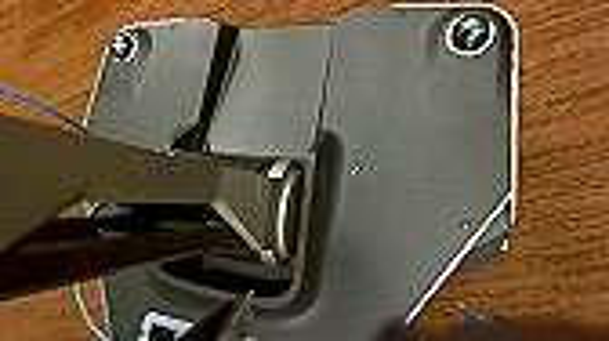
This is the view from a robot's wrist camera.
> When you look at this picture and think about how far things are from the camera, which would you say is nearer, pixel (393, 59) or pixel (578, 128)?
pixel (393, 59)
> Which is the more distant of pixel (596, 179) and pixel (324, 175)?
pixel (596, 179)
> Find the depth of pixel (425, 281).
365 millimetres
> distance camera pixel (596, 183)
532 millimetres
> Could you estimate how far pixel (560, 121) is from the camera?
564 millimetres
